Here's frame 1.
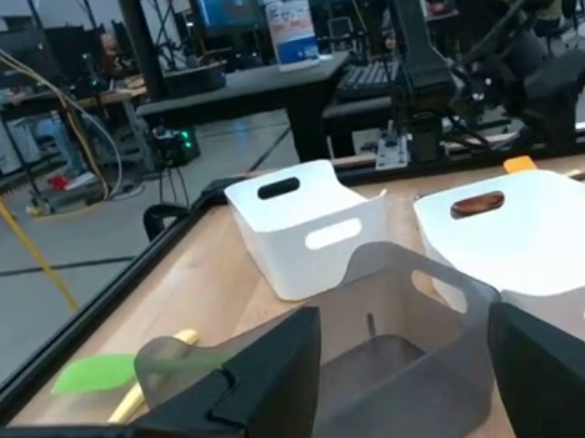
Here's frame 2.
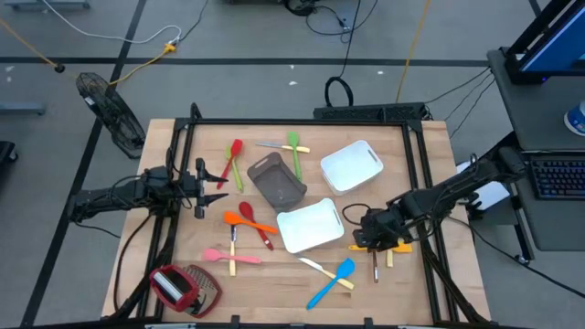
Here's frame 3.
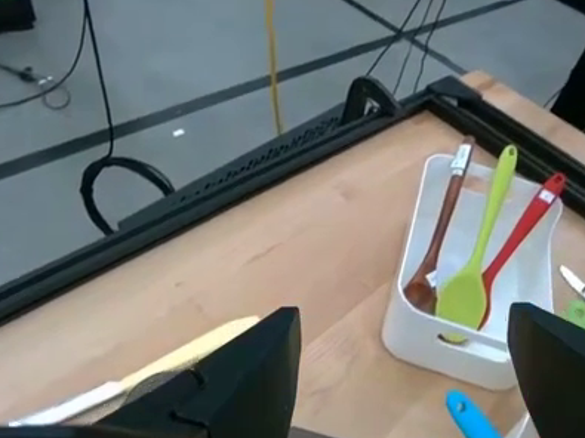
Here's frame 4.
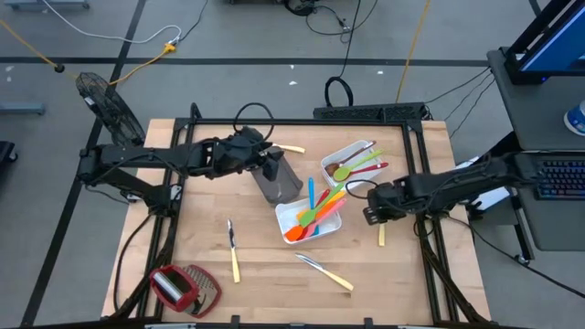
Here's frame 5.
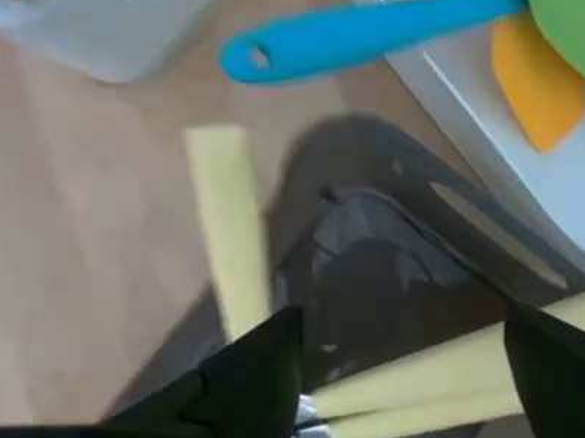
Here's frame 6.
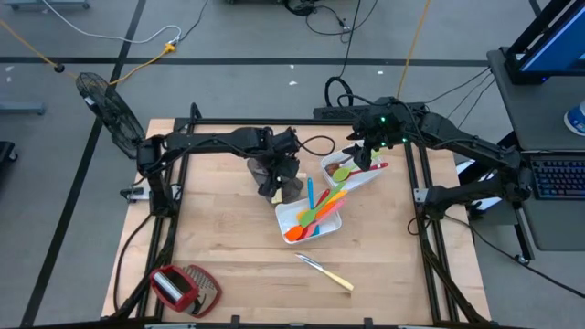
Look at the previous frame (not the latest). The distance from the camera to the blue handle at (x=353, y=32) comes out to fourteen centimetres.
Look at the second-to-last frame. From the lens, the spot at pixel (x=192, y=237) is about twenty-three centimetres away.
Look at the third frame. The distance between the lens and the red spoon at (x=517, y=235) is forty-two centimetres.
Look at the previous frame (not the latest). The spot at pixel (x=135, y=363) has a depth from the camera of twenty-three centimetres.
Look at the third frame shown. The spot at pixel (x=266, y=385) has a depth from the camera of eight centimetres.
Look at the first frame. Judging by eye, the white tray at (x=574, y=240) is thirty-seven centimetres from the camera.
